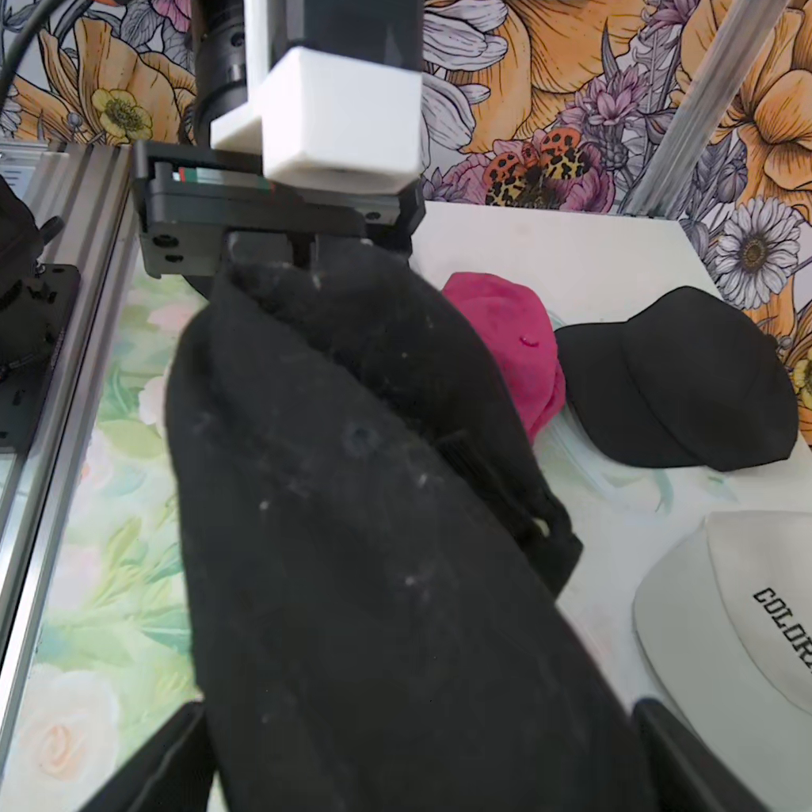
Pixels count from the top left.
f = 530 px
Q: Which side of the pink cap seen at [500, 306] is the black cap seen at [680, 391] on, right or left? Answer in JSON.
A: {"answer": "right"}
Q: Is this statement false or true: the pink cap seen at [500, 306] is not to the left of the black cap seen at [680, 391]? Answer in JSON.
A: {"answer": "false"}
